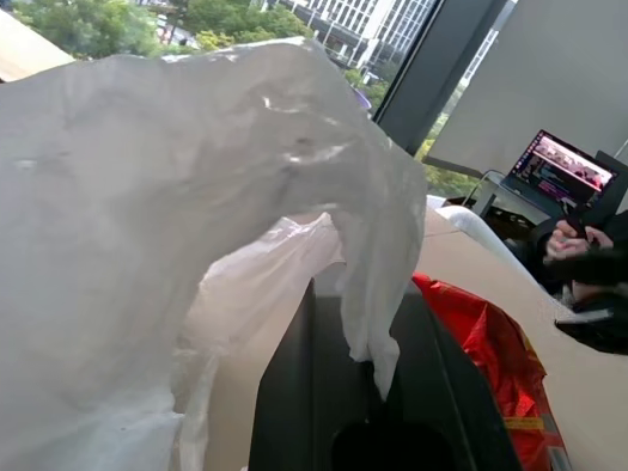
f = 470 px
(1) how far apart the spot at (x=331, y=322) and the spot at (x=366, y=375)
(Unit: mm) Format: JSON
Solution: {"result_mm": 9}
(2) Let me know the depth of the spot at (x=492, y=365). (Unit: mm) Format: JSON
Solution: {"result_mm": 280}
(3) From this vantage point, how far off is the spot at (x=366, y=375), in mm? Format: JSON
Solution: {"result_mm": 64}
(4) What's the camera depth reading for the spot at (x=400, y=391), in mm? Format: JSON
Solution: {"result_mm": 61}
